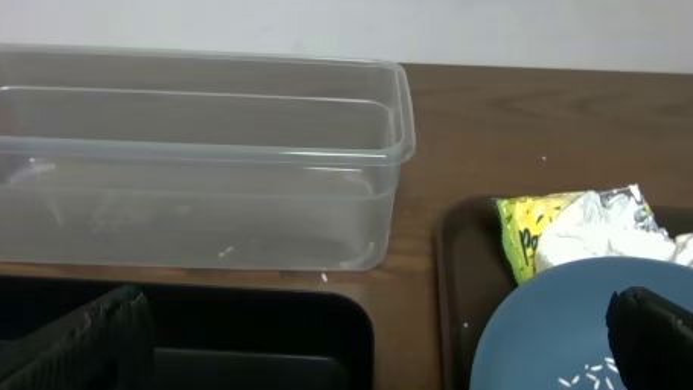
Query: Would the large round blue bowl at pixel 544,367 remain out ahead of the end effector after it moves 30 cm forward?
Result: no
Query: what sideways move puts the gripper in line with the large round blue bowl at pixel 544,367? I need it in cm.
Result: 9 cm right
Query: In the gripper frame, how far must I translate up or down so I'm aligned with the large round blue bowl at pixel 544,367? I need it in cm.
Result: 15 cm down
